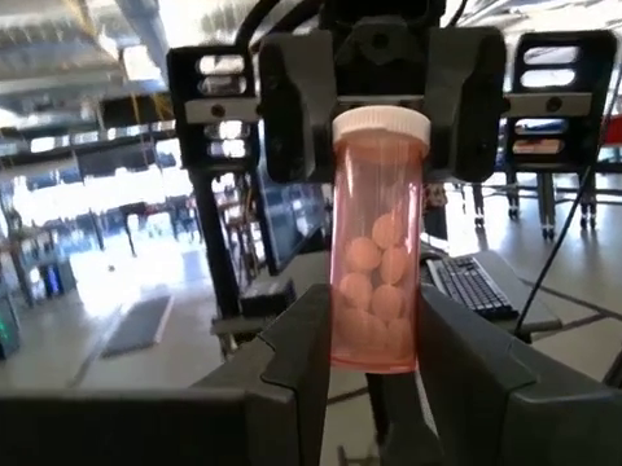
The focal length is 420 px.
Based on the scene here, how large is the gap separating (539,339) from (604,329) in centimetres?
39.6

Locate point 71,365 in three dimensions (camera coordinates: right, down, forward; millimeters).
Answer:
(-1844, 1027, 3303)

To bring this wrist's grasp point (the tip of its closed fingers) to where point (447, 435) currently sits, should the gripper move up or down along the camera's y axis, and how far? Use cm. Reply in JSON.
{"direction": "down", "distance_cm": 2.0}

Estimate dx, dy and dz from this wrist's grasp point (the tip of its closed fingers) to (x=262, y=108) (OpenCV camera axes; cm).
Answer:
(-3.5, -7.0, 6.1)

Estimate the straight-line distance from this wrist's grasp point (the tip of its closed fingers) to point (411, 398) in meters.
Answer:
0.429

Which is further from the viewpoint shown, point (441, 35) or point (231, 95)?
point (231, 95)

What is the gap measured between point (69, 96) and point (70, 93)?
8.0 centimetres

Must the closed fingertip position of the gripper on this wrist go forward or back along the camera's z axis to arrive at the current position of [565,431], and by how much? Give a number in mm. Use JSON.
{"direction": "back", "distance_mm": 65}

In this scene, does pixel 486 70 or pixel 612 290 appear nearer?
pixel 486 70

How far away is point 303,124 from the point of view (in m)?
0.163

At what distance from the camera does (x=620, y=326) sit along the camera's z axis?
2.429 m

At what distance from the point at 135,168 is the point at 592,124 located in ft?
18.144

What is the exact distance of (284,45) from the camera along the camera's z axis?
0.161 metres

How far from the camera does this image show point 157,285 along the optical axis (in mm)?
5058

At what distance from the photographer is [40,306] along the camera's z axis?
508.2cm

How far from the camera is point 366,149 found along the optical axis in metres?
0.106

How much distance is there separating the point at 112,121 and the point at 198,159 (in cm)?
553.0

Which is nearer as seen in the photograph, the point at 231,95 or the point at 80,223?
the point at 231,95

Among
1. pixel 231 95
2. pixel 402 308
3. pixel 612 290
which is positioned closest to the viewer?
pixel 402 308

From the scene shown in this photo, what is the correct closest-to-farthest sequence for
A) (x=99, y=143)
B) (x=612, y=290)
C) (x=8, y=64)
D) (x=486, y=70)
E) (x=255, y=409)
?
1. (x=255, y=409)
2. (x=486, y=70)
3. (x=612, y=290)
4. (x=8, y=64)
5. (x=99, y=143)

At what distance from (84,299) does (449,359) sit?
225.25 inches

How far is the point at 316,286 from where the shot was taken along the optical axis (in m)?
0.106

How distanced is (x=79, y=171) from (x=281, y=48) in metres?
5.670

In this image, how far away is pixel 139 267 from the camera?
535.7cm

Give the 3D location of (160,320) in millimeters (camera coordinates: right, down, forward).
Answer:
(-1391, 810, 3939)

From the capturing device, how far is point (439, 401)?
3.27 inches

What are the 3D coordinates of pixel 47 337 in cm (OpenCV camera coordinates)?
(-249.5, 99.0, 406.3)
